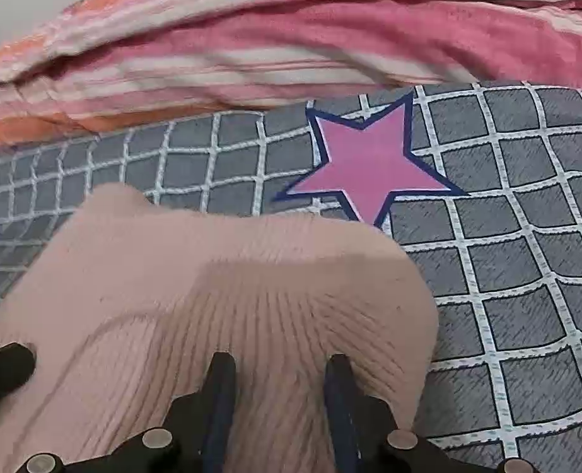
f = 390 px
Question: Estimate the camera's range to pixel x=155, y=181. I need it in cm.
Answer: 30.0

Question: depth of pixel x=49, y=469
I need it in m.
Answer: 0.058

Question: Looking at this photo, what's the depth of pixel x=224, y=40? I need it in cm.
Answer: 29.9

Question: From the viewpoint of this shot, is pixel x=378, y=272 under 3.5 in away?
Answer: no

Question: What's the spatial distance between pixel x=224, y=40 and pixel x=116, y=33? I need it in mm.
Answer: 113

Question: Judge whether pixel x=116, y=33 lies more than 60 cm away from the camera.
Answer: no

